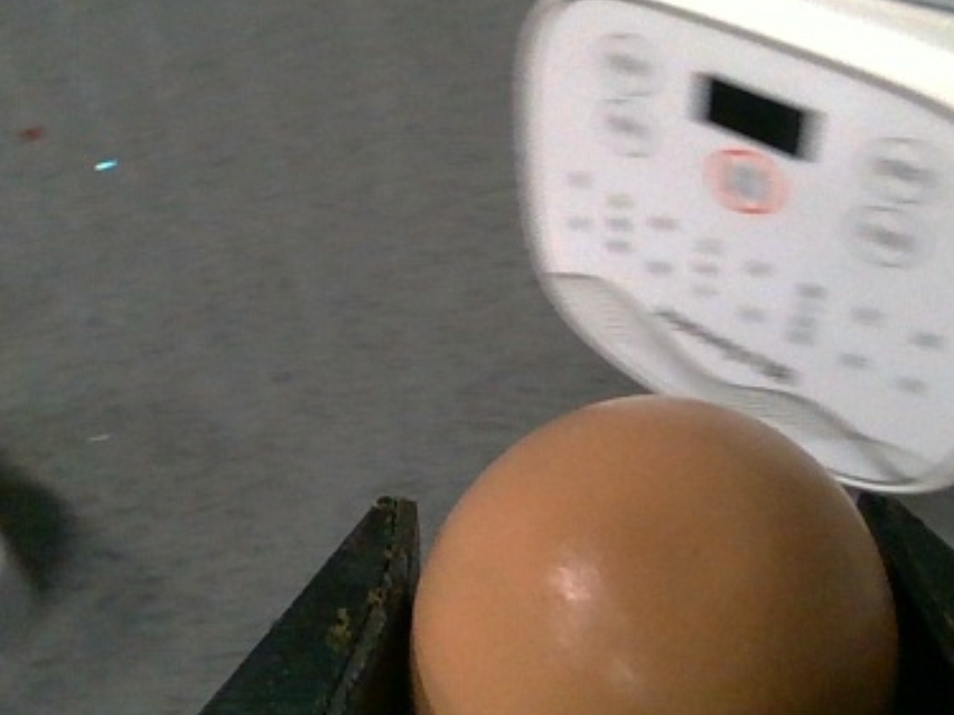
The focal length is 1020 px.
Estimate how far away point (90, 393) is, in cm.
37.2
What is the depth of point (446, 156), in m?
0.47
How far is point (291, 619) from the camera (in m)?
0.08
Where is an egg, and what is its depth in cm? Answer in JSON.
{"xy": [657, 617], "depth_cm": 7.5}
